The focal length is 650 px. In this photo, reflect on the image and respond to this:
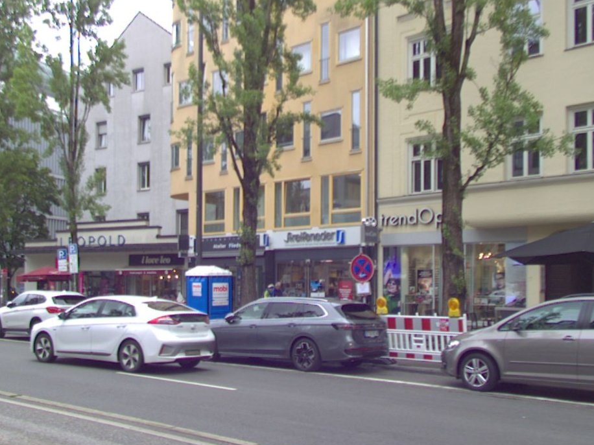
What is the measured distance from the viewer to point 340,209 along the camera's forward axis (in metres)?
26.6

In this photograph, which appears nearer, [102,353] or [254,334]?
[102,353]

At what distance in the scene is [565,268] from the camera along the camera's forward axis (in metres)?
21.6

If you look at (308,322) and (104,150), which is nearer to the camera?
(308,322)

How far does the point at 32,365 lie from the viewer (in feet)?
42.8

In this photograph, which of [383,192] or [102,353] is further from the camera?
[383,192]

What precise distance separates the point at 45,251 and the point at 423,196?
1116 inches

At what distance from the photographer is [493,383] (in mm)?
10518

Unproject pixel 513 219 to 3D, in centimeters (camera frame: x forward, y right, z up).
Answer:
(2135, 685, 4)

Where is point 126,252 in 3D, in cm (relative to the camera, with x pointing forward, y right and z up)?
(3826, -1033, -178)

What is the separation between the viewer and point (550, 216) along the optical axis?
2067 centimetres

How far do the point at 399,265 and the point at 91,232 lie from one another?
23.7m

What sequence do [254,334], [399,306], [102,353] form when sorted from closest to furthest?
[102,353] → [254,334] → [399,306]

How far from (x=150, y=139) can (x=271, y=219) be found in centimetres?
1789

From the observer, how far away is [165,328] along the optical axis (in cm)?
1142

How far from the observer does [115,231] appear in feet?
132

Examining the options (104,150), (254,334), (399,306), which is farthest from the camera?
(104,150)

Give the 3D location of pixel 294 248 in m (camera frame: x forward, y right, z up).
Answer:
(27.70, -0.16, -1.09)

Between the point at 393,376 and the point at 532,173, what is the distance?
38.1ft

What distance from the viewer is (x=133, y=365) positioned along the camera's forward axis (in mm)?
11720

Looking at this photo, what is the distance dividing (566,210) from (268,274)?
41.5 ft

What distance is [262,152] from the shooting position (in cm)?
1988

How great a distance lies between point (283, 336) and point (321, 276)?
57.1ft
